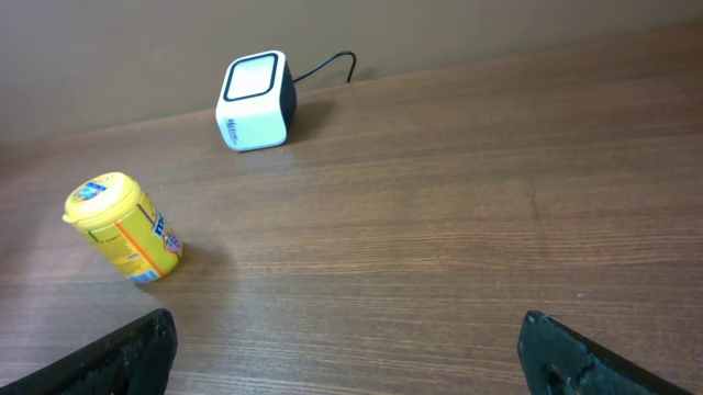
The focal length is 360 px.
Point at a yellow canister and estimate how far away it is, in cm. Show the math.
Position in the image: (113, 214)
Endpoints: (82, 184), (173, 268)
Size in the image = √((173 - 82)² + (268 - 184)²) = 124 px
True size ≈ 10.1 cm
Depth = focal length × true size / size in the image = 360 × 10.1 / 124 = 29.3 cm
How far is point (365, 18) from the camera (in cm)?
53.0
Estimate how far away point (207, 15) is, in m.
0.559
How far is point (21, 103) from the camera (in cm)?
71.7
